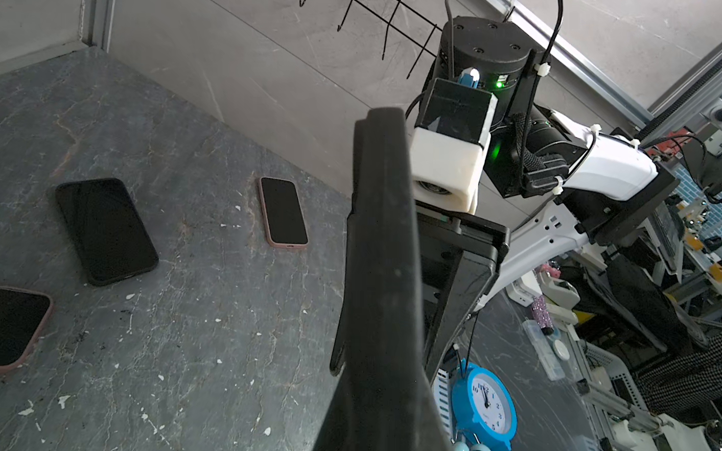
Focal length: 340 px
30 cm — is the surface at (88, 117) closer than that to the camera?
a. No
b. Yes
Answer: a. No
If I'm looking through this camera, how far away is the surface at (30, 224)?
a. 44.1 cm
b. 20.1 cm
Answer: a. 44.1 cm
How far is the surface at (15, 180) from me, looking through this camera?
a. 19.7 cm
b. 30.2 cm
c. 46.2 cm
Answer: c. 46.2 cm
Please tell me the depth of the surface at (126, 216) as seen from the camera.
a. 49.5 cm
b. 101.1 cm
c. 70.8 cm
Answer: a. 49.5 cm
